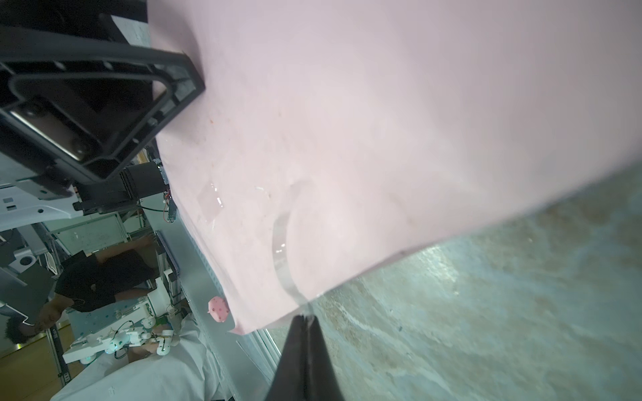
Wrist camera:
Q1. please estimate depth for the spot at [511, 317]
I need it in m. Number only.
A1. 0.107

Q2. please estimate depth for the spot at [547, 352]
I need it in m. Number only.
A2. 0.101

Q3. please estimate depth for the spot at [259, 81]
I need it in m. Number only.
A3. 0.068

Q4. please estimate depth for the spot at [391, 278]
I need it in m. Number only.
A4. 0.151

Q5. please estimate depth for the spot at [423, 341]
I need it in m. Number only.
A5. 0.147

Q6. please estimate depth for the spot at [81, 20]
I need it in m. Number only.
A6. 0.118

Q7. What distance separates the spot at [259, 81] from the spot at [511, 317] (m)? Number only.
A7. 0.147

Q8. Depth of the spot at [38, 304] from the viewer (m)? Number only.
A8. 0.624

